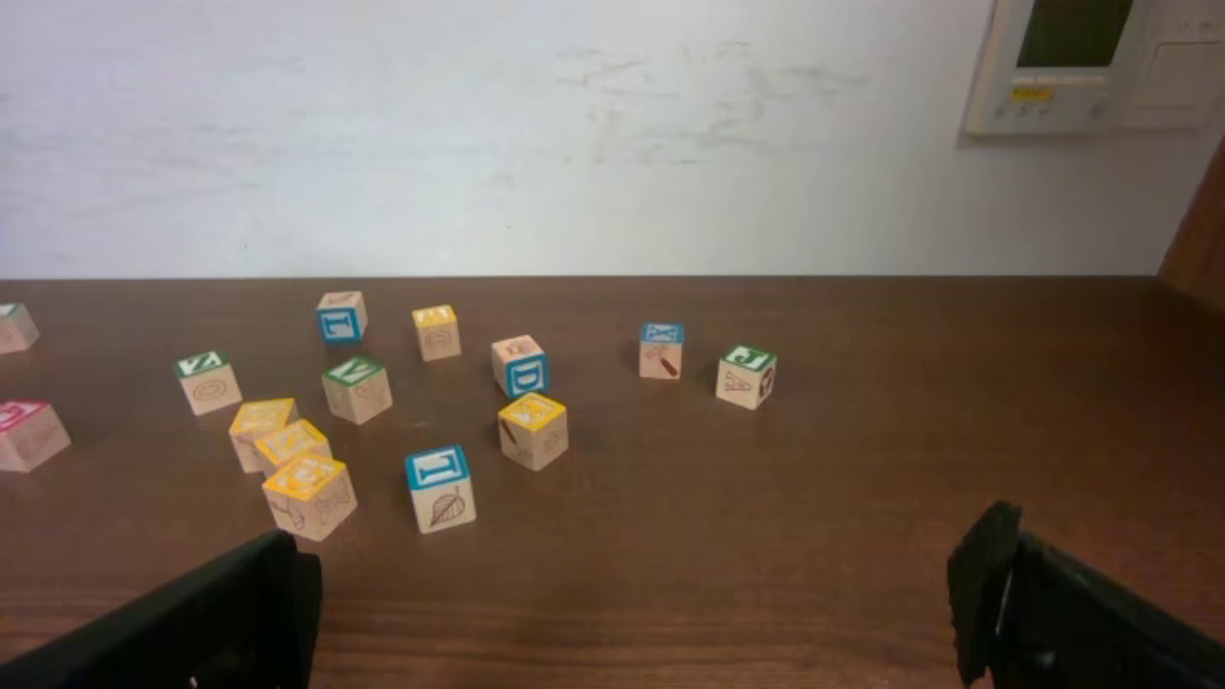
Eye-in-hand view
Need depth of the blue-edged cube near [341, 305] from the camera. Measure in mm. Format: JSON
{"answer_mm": 496}
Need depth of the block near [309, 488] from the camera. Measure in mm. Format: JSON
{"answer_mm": 314}
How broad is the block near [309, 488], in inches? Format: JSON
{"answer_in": 1.7}
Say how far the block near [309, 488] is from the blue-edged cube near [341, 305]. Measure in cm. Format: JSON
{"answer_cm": 21.9}
